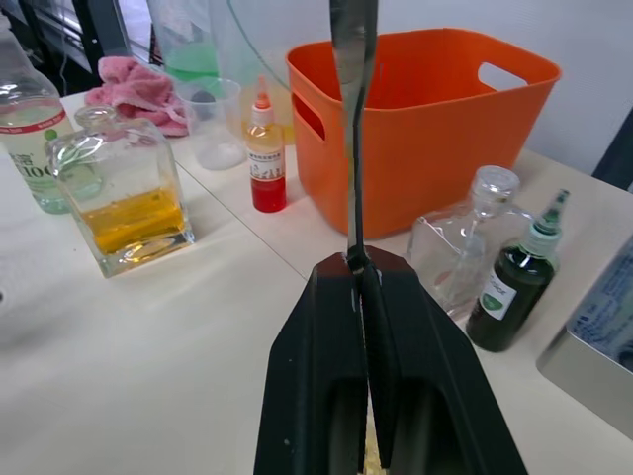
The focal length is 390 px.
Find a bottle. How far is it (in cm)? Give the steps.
Location: (521, 274)
Edge pixels: (499, 253), (547, 284)
Apparent span = sqrt((547 - 499)^2 + (284 - 253)^2) = 57 px
Real span: about 3.7 cm
Depth = focal length * real span / apparent span = 390 * 3.7 / 57 = 25.3 cm
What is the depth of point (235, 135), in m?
0.488
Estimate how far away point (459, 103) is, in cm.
32.1
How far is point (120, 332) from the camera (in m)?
0.316
